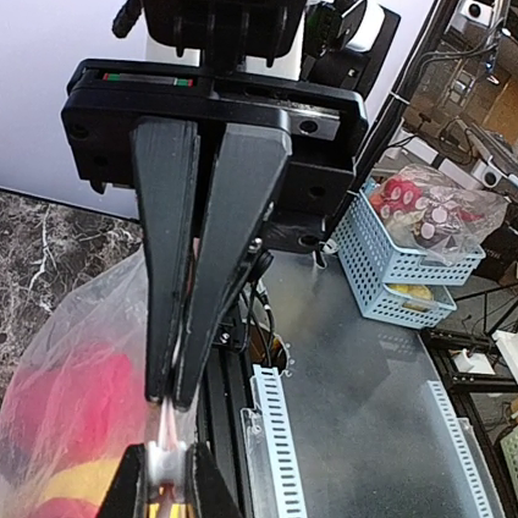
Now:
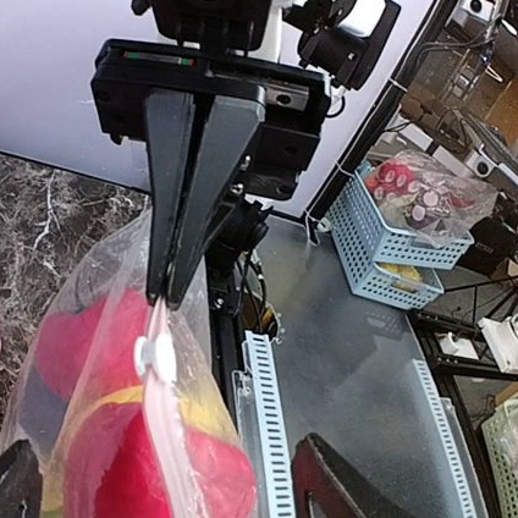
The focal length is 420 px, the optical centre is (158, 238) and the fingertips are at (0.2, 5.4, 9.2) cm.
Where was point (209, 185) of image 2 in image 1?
[225, 246]
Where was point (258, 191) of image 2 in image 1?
[276, 244]
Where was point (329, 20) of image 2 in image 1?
[337, 40]
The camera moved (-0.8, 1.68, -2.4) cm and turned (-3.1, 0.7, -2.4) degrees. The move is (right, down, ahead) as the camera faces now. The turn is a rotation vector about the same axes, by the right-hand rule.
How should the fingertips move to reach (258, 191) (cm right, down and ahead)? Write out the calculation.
Match in image 1: (276, 244)
Lens distortion: small
With the camera's turn undone = (276, 244) rotated by (3.1, -0.7, 2.4) degrees = (271, 226)
Disparity in y = 226 − 191 = 35 px
Pixels from centre = 226 − 238 = -12 px
Depth = (focal length × move down − pixels from centre × move ahead) / disparity = (420 × 1.68 − (-12) × (-2.4)) / 35 = (705.6 − 28.8) / 35 = 676.8 / 35 = 19.3 cm
Right of the camera = (x − centre x) × depth / focal length = (258 − 158) × 19.3 / 420 = 4.6 cm
Down from the camera = (y − centre y) × depth / focal length = (191 − 238) × 19.3 / 420 = -2.2 cm
From the fingertips = (right, down, depth) − fingertips = (4.6, -2.2, 19.3) − (0.2, 5.4, 9.2) = (4.4, -7.6, 10.1) cm
Between the fingers? no
